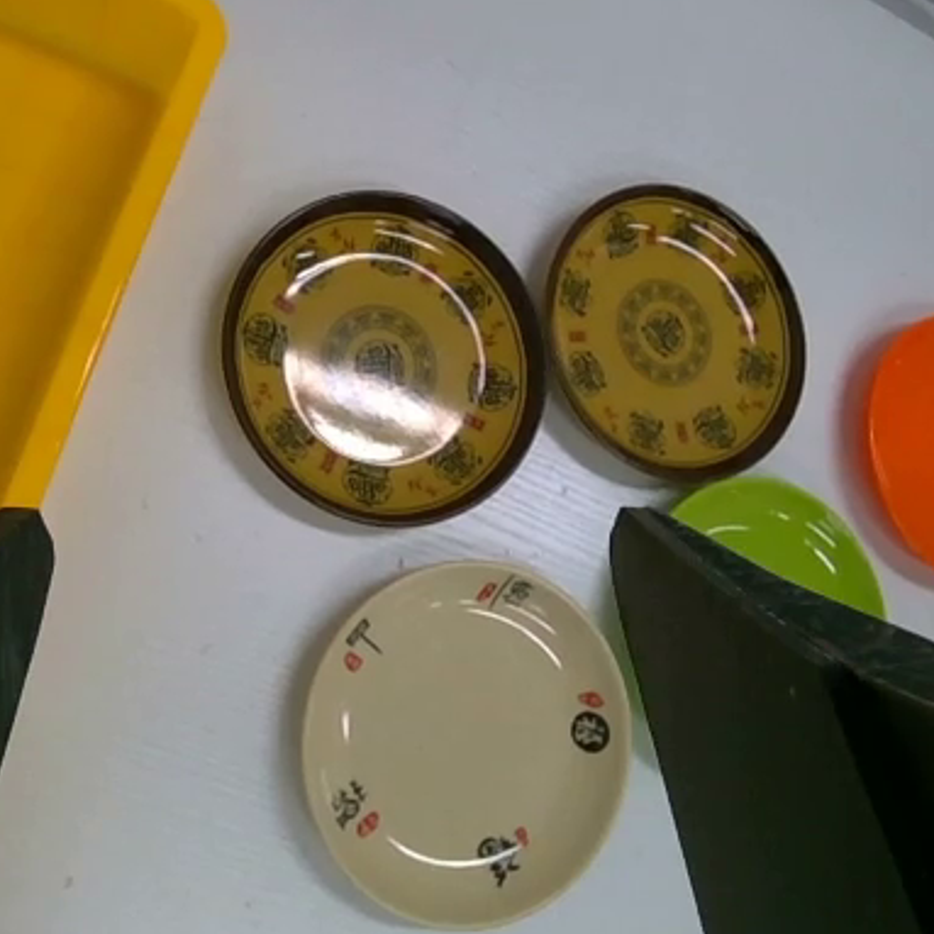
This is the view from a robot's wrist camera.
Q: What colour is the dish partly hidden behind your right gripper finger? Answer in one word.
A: Green
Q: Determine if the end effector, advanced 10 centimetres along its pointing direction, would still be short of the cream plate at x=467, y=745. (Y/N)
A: N.
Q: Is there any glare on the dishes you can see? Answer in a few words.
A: Yes, bright reflections on several
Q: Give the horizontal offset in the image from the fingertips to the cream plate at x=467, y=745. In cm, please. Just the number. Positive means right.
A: 5.1
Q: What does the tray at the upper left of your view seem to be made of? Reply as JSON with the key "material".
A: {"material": "plastic"}
